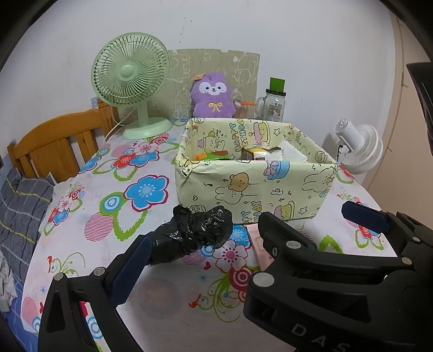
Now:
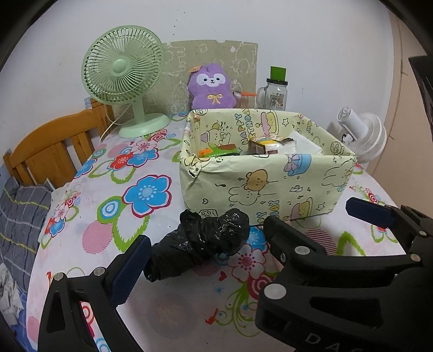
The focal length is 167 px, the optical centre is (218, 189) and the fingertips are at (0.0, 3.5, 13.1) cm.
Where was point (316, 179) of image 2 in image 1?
[296, 184]
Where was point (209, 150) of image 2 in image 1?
[204, 155]
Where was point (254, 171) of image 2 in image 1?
[236, 174]
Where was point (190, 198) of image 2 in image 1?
[182, 194]
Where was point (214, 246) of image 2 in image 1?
[200, 236]
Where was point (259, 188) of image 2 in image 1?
[242, 189]
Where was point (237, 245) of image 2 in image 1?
[221, 238]
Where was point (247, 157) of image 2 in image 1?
[231, 161]
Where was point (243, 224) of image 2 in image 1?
[226, 219]
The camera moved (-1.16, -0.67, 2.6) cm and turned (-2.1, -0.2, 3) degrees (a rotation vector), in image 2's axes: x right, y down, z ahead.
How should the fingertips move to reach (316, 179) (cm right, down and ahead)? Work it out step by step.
Same point in image 1: (296, 184)
Lens distortion: too large to triangulate
Estimated depth ≈ 15.1 cm
Right of the camera ≈ 10.2 cm
Down from the camera ≈ -1.0 cm
From the fingertips = (right, down, depth) − fingertips = (10.2, -1.0, 15.1) − (0.0, 3.5, 13.1) = (10.2, -4.5, 2.0) cm
Between the fingers? no
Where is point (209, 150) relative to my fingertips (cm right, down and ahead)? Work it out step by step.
Same point in image 1: (204, 155)
Lens distortion: small
Without the rotation = (204, 155) rotated by (2.1, 0.2, -3) degrees = (203, 149)
Disparity in x = 203 − 209 = -6 px, too small to triangulate
Estimated depth ≈ 22.8 cm
Right of the camera = (x − centre x) × depth ÷ focal length = (209 − 218) × 22.8 ÷ 167 = -1.2 cm
Down from the camera = (y − centre y) × depth ÷ focal length = (150 − 189) × 22.8 ÷ 167 = -5.3 cm
From the fingertips = (right, down, depth) − fingertips = (-1.2, -5.3, 22.8) − (0.0, 3.5, 13.1) = (-1.2, -8.8, 9.7) cm
Between the fingers? no
